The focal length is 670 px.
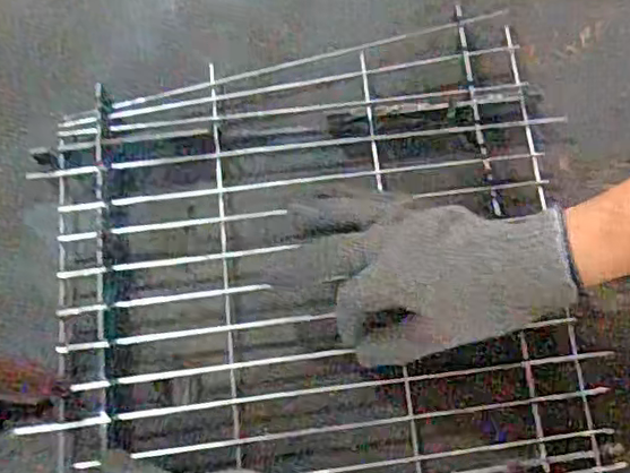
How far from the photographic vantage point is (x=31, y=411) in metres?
0.458

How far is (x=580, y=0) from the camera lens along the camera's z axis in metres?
0.542

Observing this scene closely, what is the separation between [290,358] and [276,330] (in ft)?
0.072

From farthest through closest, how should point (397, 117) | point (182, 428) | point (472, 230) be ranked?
point (397, 117), point (182, 428), point (472, 230)

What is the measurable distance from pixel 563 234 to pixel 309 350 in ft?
0.609

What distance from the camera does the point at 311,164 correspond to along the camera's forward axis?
50.9cm

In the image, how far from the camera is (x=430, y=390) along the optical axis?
445mm

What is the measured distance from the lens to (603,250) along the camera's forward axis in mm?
380

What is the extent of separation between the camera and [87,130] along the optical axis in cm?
51.4

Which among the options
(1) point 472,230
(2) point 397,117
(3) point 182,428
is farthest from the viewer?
(2) point 397,117

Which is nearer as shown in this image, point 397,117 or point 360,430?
point 360,430

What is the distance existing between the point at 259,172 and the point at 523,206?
196 millimetres

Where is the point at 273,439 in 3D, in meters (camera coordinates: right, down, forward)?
(-0.027, 0.133, 0.444)

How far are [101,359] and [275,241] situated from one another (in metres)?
0.140

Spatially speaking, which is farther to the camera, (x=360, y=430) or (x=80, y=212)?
(x=80, y=212)

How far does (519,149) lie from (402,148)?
0.288 ft

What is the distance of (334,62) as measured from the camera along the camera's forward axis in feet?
1.724

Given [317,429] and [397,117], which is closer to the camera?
[317,429]

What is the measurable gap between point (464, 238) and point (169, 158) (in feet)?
0.754

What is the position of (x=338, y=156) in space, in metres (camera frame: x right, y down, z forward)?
(0.019, -0.060, 0.507)

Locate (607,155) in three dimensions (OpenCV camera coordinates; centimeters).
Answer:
(21.8, -6.1, 48.5)

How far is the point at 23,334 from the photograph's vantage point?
1.544 feet

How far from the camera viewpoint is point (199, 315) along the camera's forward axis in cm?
47.4
